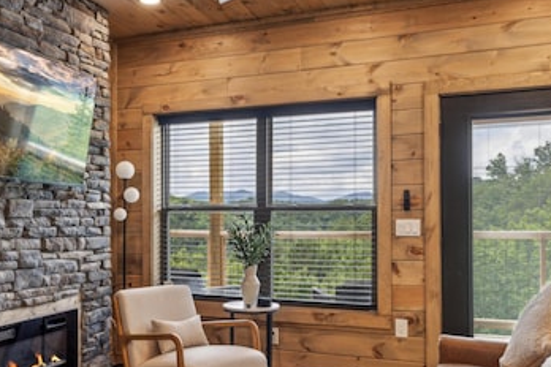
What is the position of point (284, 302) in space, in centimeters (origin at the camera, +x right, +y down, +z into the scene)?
(6, 96, 461)

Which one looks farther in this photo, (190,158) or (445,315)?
(190,158)

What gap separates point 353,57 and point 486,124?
1068 millimetres

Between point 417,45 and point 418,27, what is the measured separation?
0.12 m

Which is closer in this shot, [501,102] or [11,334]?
[11,334]

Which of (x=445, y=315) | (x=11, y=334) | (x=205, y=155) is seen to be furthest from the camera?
(x=205, y=155)

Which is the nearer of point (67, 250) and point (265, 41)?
point (67, 250)

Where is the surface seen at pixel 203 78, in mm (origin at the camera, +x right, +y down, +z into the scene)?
(-612, -874, 4894)

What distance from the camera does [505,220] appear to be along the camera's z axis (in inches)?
165

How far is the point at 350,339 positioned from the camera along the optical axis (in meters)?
4.38

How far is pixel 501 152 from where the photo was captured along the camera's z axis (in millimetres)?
4231

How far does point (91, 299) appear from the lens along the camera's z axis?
425cm

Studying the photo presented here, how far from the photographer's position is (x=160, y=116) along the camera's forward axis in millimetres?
5078

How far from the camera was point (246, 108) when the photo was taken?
4.81m

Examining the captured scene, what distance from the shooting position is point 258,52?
477cm

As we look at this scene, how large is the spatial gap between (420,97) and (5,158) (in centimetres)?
286

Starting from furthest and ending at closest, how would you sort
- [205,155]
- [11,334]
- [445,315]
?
[205,155]
[445,315]
[11,334]

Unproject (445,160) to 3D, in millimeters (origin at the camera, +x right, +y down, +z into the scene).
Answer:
(1193, -152, 4266)

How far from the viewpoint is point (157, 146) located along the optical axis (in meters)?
5.07

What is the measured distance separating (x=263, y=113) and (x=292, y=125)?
262 millimetres

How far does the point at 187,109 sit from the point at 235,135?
46 cm

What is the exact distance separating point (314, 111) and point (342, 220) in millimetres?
896

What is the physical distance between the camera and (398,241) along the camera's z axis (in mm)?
4312
